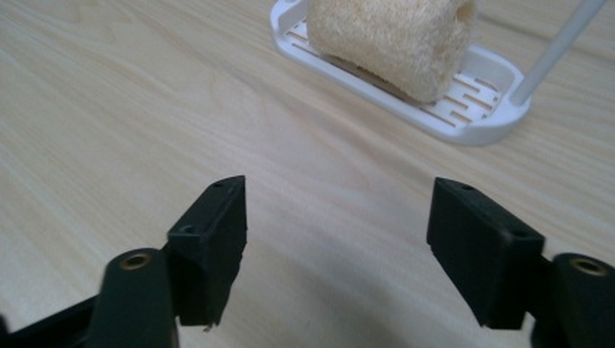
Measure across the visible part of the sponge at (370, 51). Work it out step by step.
True span ≈ 8.0 cm
Edges: (319, 51), (464, 51)
Span in the image = 464 - 319 = 145 px
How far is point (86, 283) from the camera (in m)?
0.134
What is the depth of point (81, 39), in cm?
22.0
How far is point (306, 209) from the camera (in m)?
0.151
